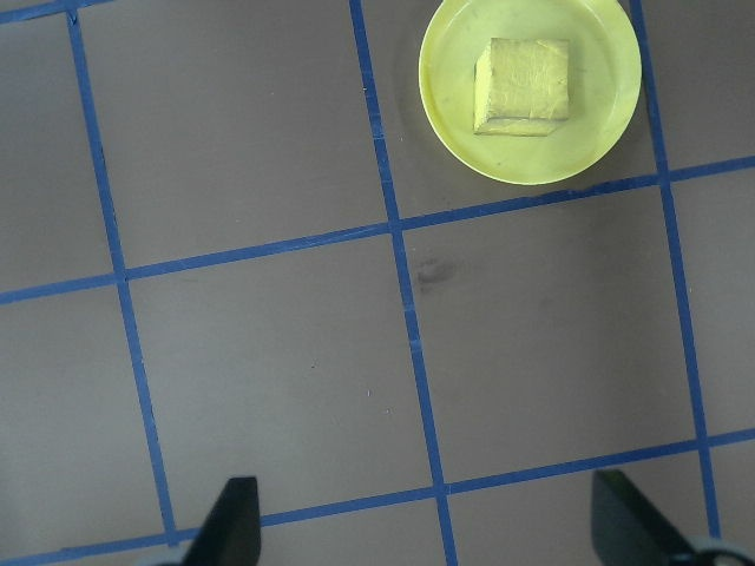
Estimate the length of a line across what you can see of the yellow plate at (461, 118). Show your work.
Physical size ≈ 18.4 cm
Edges: (420, 92), (639, 92)
Size in pixels = 639 - 420 = 219 px
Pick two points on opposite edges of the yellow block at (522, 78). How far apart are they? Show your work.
Physical size ≈ 7.5 cm
Edges: (521, 136), (523, 40)
Size in pixels = √((523 - 521)² + (136 - 40)²) = 96 px
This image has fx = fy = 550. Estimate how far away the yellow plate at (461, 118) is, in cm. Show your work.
Depth = focal length × physical size / size in pixels = 550 × 18.4 / 219 = 46.2 cm
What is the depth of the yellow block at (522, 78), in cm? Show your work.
Depth = focal length × physical size / size in pixels = 550 × 7.5 / 96 = 43.0 cm
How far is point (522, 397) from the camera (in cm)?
48.6
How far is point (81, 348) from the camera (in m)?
0.48
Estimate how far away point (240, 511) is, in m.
0.13
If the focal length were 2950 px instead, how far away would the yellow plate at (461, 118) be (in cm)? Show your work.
Depth = focal length × physical size / size in pixels = 2950 × 18.4 / 219 = 247.9 cm
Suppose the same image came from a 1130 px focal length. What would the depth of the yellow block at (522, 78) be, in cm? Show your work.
Depth = focal length × physical size / size in pixels = 1130 × 7.5 / 96 = 88.3 cm
